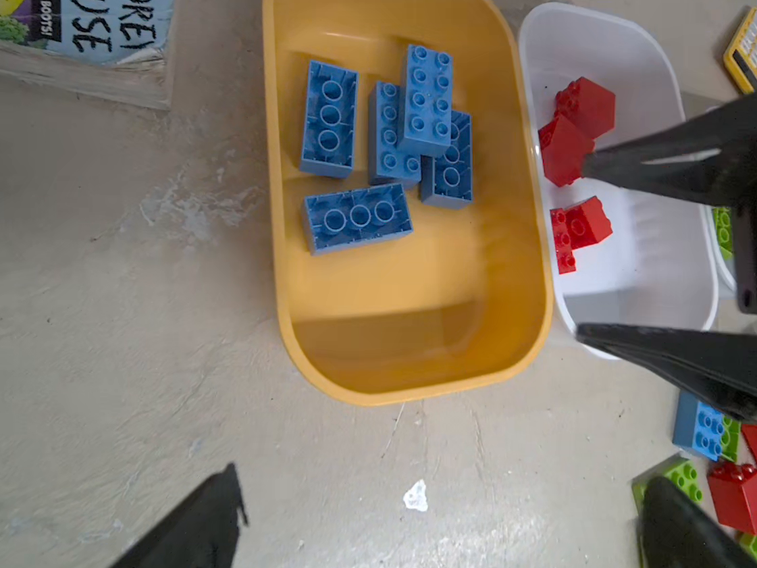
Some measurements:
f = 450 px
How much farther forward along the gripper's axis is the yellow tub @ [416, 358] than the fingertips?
The fingertips would draw even with the yellow tub @ [416, 358] after a forward move of 6.9 inches.
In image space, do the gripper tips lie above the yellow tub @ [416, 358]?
No.
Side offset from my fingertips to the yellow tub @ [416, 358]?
Lining my fingers up with the yellow tub @ [416, 358] takes a sideways move of 0.5 inches left.
